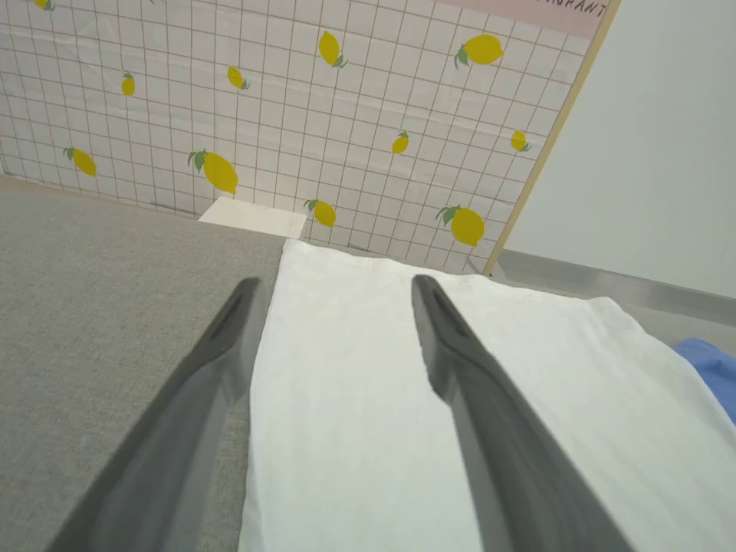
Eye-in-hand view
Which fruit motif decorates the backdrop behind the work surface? Yellow lemons with green leaves.
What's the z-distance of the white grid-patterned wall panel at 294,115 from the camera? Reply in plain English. The z-distance from the camera to the white grid-patterned wall panel at 294,115 is 0.779 metres.
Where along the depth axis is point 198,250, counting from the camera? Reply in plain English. Relative to the camera, point 198,250 sits at a depth of 0.338 metres.
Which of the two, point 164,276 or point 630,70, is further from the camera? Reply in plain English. Comparing point 164,276 with point 630,70, the object at greater depth is point 630,70.
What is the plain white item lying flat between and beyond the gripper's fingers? It is a piece of white cloth.
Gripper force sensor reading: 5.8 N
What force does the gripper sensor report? The gripper force sensor reports 5.8 N.
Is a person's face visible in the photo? No, it is not.
